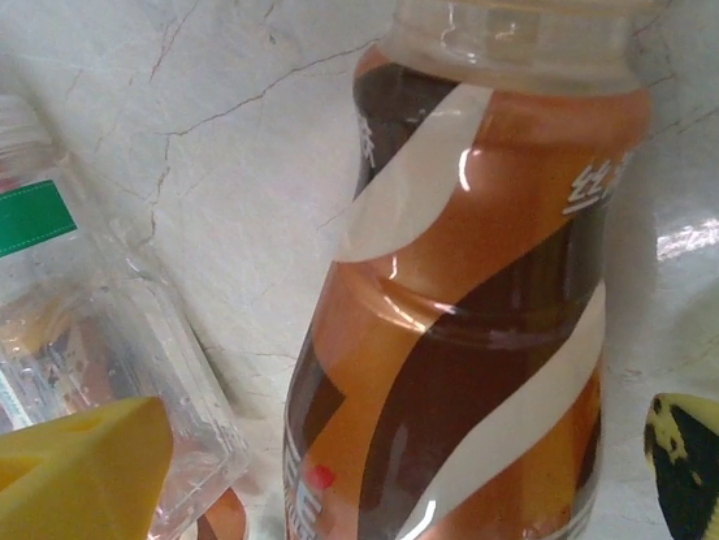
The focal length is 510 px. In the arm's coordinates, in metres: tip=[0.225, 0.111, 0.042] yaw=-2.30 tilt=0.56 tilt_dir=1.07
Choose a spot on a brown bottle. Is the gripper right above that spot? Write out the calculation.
Brown bottle: pixel (470, 306)
Where the gripper would land: (406, 422)
Gap right in the picture ~ 0.011 m
Gap up in the picture ~ 0.034 m
Picture right, in the arm's axes = (cos(yaw), sin(yaw)) = (cos(-2.30), sin(-2.30)) = (-0.666, -0.746)
Picture up, in the arm's axes = (-sin(yaw), cos(yaw)) = (0.746, -0.666)
Move = gap right * picture right + gap up * picture up = 0.011 * (-0.666, -0.746) + 0.034 * (0.746, -0.666) = (0.018, -0.031) m
Goal = tip + move = (0.225, 0.111) + (0.018, -0.031) = (0.243, 0.080) m
Length of the move = sqrt(0.018**2 + (-0.031)**2) = 0.036 m
Lined up (within 0.02 m)? 0.036 >= 0.02, so no
